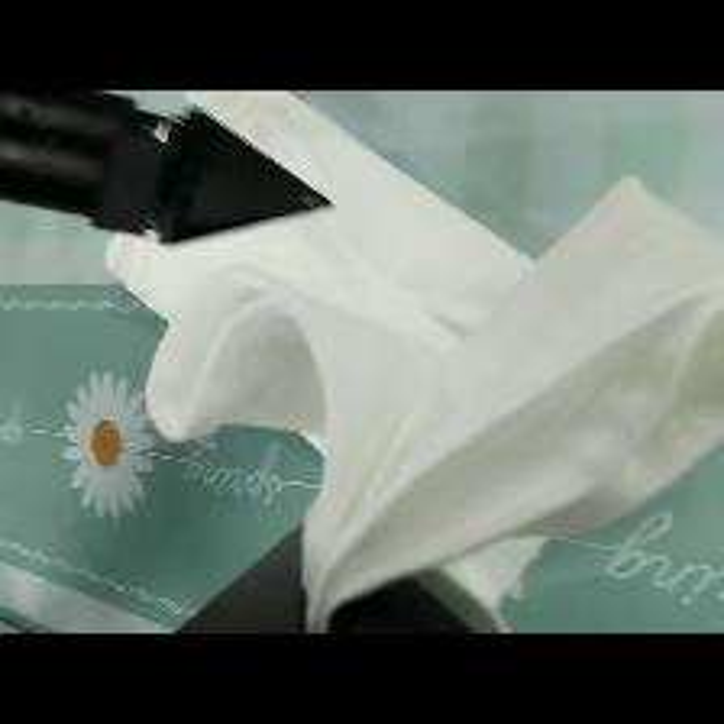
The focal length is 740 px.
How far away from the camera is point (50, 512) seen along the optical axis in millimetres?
676

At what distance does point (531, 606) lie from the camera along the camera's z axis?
1.315ft

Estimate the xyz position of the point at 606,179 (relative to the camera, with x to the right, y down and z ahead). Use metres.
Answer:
(0.150, -0.115, 0.383)

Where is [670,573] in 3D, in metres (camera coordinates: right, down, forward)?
(0.173, 0.083, 0.361)

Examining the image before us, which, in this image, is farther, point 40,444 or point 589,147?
point 40,444

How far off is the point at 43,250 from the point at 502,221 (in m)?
0.451

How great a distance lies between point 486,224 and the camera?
42.1 centimetres

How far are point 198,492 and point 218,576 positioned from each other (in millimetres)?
64

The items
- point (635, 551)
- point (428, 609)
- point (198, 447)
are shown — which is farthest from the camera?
point (198, 447)

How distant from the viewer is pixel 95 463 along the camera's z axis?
0.636 metres

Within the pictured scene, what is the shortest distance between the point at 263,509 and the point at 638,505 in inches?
9.75

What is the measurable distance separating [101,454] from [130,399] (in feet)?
0.196

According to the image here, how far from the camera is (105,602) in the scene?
62.5 centimetres

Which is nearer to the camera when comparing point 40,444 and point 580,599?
point 580,599

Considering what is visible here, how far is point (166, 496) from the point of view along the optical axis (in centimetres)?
58.0

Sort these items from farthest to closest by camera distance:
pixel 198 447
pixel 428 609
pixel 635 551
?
pixel 198 447
pixel 635 551
pixel 428 609

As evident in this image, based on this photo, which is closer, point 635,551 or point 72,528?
point 635,551

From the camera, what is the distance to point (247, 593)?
14.8 cm

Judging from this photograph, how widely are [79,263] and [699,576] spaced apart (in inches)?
21.06

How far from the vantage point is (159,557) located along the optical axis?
22.98 inches

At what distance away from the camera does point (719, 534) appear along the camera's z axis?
0.350 metres

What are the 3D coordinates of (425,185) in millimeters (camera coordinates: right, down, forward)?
(67, -130, 446)

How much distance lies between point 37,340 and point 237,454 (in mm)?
275
